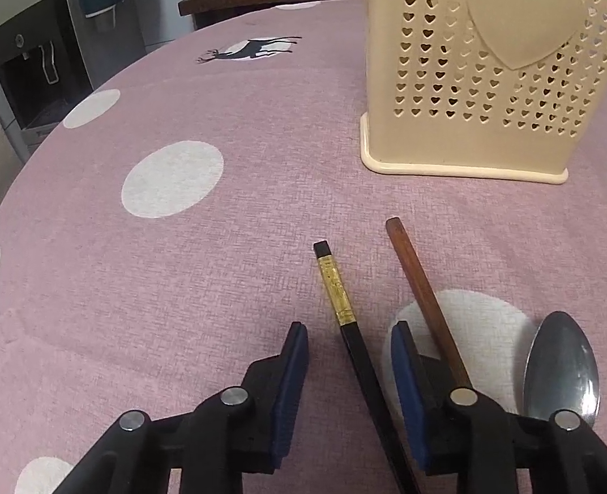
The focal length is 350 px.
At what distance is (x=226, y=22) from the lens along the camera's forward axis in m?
0.407

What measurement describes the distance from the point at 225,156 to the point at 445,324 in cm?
15.8

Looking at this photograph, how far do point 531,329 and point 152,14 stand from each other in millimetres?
994

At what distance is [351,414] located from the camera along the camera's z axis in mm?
112

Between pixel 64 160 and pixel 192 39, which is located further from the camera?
pixel 192 39

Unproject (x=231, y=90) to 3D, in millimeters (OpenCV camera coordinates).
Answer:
(-62, -128, 263)

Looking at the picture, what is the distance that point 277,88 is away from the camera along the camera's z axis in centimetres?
25.8

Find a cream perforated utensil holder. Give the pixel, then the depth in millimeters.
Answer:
[497, 50], 115 millimeters

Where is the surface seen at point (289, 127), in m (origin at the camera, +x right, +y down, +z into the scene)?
(-0.011, -0.078, 0.219)

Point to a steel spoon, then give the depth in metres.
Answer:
(562, 374), 0.089 metres

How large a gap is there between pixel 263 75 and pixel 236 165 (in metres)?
0.125

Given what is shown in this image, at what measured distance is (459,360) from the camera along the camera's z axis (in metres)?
0.116

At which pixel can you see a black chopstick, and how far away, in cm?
[350, 334], 12.8 cm

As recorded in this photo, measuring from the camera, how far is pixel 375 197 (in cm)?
17.4

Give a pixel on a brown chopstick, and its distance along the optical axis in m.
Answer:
[429, 300], 0.131 m

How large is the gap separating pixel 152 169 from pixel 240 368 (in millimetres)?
147

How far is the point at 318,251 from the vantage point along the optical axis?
6.06 inches

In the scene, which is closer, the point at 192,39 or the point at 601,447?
the point at 601,447

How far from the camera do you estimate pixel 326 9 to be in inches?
15.92

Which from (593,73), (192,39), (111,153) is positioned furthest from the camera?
(192,39)

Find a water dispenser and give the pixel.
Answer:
(38, 33)

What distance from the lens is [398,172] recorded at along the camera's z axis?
7.12 inches
